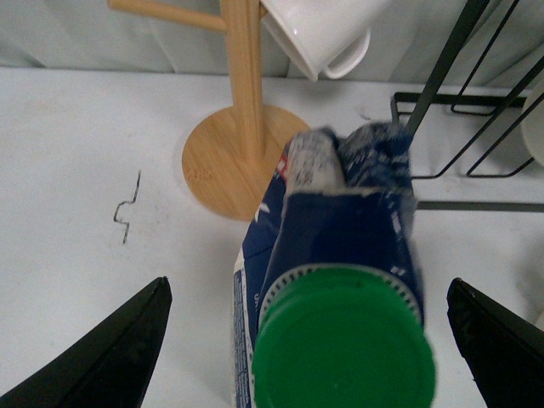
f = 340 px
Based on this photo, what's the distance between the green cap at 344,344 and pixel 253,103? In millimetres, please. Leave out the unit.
209
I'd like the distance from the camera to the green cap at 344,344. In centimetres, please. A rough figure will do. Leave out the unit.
5
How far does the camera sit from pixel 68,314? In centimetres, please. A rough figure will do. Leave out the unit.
25
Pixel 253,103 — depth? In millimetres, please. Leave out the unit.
236
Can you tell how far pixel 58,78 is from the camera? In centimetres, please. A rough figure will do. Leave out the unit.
37
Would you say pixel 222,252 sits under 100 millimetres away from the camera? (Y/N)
N.
